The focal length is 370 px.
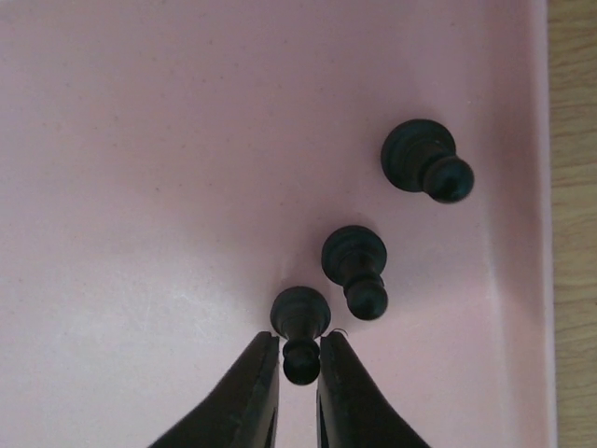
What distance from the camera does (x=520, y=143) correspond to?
0.078 meters

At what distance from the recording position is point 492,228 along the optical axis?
0.089 meters

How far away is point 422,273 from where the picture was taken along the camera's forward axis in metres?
0.094

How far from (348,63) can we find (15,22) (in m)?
0.065

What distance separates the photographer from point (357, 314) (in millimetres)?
73

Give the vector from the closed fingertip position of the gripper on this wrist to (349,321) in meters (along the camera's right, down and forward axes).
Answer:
(0.013, -0.007, 0.005)

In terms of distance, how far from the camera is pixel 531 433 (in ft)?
0.394

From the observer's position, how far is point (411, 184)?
0.250 feet

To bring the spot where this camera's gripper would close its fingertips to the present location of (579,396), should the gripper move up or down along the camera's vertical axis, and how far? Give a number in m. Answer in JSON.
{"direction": "down", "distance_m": 0.023}

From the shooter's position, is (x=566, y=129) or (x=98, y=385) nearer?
(x=566, y=129)

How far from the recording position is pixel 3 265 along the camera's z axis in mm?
91

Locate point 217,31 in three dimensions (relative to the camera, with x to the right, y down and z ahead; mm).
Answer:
(-16, -37, 71)

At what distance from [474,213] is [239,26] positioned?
0.067 meters

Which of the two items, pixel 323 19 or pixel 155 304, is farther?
pixel 155 304

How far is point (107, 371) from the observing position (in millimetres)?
107

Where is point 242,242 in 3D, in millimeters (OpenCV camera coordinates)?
(-14, 5, 90)

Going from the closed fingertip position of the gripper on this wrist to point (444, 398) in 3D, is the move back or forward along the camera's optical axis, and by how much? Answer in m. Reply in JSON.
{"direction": "forward", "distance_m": 0.019}

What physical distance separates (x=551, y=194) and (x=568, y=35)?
35 mm

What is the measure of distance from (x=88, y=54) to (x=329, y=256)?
0.066 m

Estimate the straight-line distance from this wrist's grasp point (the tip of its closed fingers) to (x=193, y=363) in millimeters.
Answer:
34

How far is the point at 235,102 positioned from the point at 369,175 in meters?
0.033

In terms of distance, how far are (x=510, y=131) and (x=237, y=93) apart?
0.192 feet

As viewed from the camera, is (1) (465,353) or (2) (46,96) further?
(1) (465,353)

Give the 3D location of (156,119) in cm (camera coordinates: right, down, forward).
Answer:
(-3.0, -2.2, 7.7)

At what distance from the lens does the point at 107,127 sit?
0.256 ft
